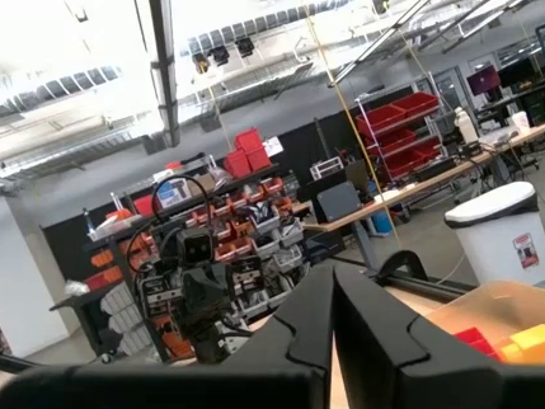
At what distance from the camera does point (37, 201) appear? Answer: About 4.82 metres.
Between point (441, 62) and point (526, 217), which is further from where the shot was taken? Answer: Point (441, 62).
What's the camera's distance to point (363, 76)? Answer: About 5.01 metres.
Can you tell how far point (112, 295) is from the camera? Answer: About 2.75 metres.
